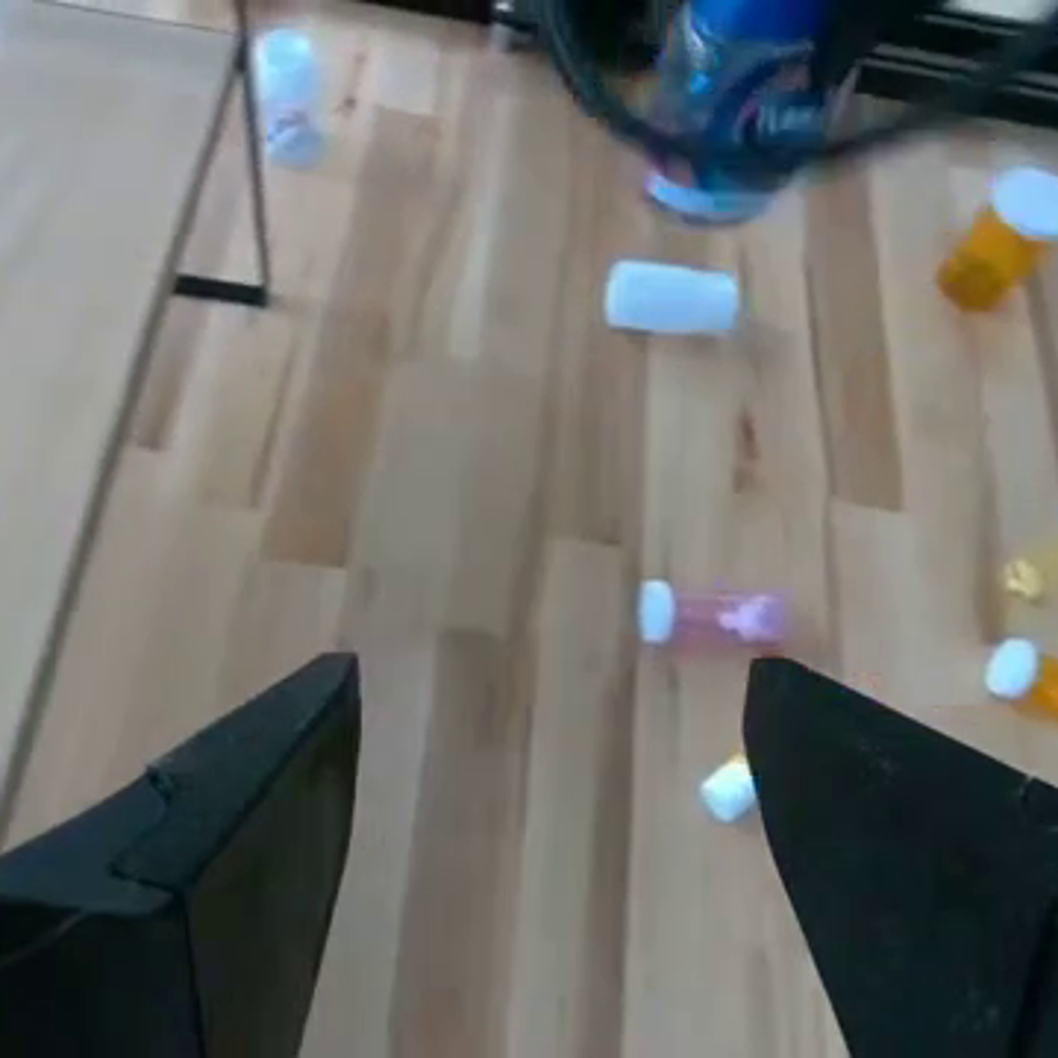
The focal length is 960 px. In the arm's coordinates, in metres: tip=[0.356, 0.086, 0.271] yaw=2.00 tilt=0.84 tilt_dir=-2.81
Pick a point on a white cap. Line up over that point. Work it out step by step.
White cap: at (665, 298)
Going straight down, the gripper lands at: (435, 935)
Offset right in the picture ≈ 0.107 m
Offset up in the picture ≈ 0.296 m
Picture right, in the arm's axes = (cos(yaw), sin(yaw)) = (cos(2.00), sin(2.00)) = (-0.416, 0.909)
Picture up, in the arm's axes = (-sin(yaw), cos(yaw)) = (-0.909, -0.416)
Move = offset right · picture right + offset up · picture up = 0.107 · (-0.416, 0.909) + 0.296 · (-0.909, -0.416) = (-0.314, -0.026) m
Goal = tip + move = (0.356, 0.086) + (-0.314, -0.026) = (0.042, 0.060) m
Length of the move = √((-0.314)² + (-0.026)²) = 0.315 m
Lined up before the move (within 0.02 m)? 0.315 ≥ 0.02, so no
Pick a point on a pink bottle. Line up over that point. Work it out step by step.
Pink bottle: at (692, 618)
Going straight down, the gripper lands at: (435, 935)
Offset right in the picture ≈ 0.111 m
Offset up in the picture ≈ 0.133 m
Picture right, in the arm's axes = (cos(yaw), sin(yaw)) = (cos(2.00), sin(2.00)) = (-0.416, 0.909)
Picture up, in the arm's axes = (-sin(yaw), cos(yaw)) = (-0.909, -0.416)
Move = offset right · picture right + offset up · picture up = 0.111 · (-0.416, 0.909) + 0.133 · (-0.909, -0.416) = (-0.167, 0.046) m
Goal = tip + move = (0.356, 0.086) + (-0.167, 0.046) = (0.189, 0.132) m
Length of the move = √((-0.167)² + 0.046²) = 0.173 m
Lined up before the move (within 0.02 m)? 0.173 ≥ 0.02, so no
